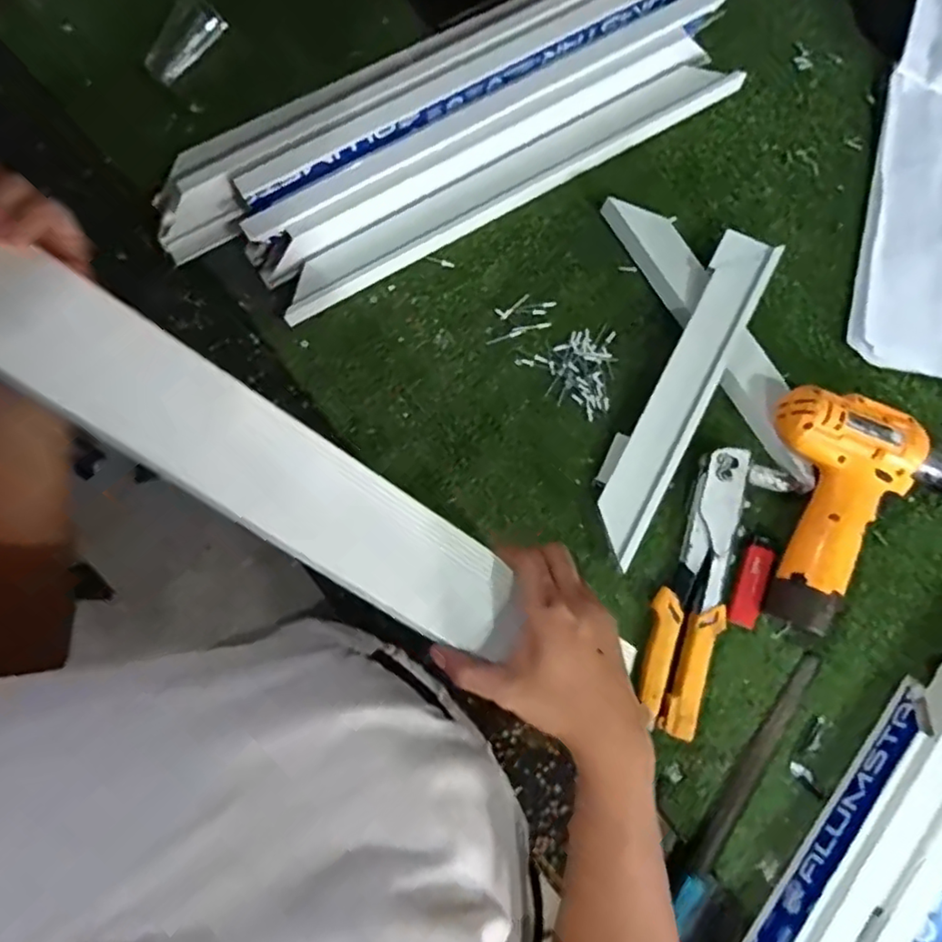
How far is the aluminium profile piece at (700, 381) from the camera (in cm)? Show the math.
Edge pixels: (754, 239), (610, 546)
Actual size: about 30.4 cm
Size in the image = sqrt((754 - 610)^2 + (546 - 239)^2) = 339 px
Focal length: about 600 px
Distance = focal length * actual size / size in the image = 600 * 30.4 / 339 = 53.8 cm
